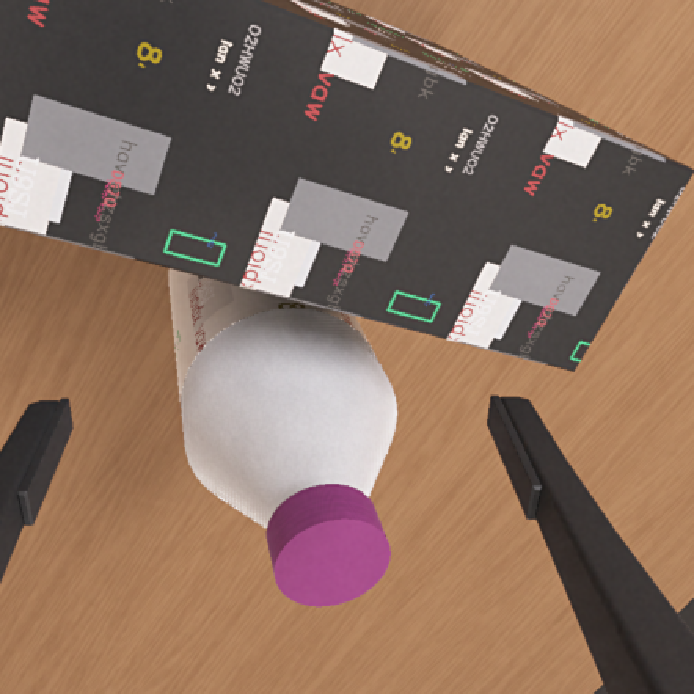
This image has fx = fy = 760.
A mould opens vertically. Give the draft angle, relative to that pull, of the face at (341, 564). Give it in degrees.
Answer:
90
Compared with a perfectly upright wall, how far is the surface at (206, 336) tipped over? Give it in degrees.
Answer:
0
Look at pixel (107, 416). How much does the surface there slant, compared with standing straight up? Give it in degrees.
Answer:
90
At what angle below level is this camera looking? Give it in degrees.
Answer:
56
